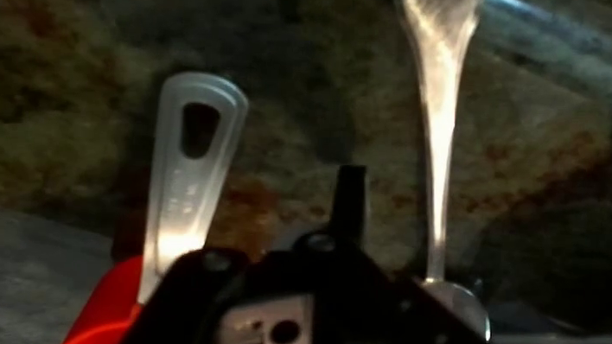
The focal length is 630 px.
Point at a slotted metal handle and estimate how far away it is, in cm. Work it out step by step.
Pixel: (202, 101)
Opposite edges: (150, 185), (220, 194)
Span in pixels = sqrt((220 - 150)^2 + (194 - 185)^2) = 71 px
True span: about 1.7 cm
Distance from the camera = focal length * true span / span in pixels = 630 * 1.7 / 71 = 15.1 cm
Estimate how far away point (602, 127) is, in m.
0.163
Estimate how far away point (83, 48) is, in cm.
14.7
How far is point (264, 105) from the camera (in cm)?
15.8
